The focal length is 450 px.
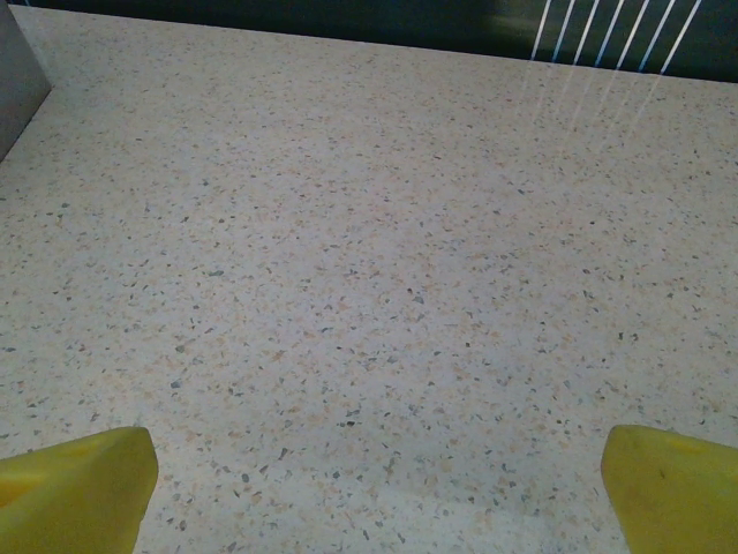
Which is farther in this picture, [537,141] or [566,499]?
[537,141]

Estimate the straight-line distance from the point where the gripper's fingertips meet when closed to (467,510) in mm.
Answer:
88

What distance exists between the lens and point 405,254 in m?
0.24

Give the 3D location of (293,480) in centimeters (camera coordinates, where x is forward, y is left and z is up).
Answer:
(16.5, 2.8, -7.3)

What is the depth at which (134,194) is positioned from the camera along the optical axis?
0.26 m

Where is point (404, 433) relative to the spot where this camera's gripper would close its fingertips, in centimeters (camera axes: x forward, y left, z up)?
(8.4, -1.2, -2.5)

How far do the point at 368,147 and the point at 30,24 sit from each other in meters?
0.36

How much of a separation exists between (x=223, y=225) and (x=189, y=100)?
0.14 m

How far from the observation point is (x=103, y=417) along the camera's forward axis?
0.583 feet

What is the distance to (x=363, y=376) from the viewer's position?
0.19 m

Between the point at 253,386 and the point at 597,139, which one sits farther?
the point at 597,139

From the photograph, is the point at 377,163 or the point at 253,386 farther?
the point at 377,163

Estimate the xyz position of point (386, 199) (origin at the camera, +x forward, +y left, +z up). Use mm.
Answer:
(266, -10, 49)

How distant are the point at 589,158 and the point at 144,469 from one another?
30.7 cm

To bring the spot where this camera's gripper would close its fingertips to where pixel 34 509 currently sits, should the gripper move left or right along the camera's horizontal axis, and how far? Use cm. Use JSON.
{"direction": "left", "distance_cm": 4.9}

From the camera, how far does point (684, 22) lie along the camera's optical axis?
14.17 inches

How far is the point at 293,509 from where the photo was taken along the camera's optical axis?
0.16 m

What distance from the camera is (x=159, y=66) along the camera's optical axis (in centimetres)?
36.4

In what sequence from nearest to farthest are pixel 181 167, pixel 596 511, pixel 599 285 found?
pixel 596 511
pixel 599 285
pixel 181 167

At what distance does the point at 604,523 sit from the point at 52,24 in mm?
552

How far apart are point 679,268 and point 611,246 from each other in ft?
0.12

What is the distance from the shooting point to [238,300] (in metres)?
0.22

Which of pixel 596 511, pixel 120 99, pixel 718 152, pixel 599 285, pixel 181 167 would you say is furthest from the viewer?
pixel 120 99

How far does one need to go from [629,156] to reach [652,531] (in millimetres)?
285

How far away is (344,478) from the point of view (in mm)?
166

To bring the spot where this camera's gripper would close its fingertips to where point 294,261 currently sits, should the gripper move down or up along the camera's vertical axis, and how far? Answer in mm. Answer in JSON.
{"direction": "up", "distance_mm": 45}

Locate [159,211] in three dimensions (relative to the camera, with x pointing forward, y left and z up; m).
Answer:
(0.254, 0.119, 0.040)
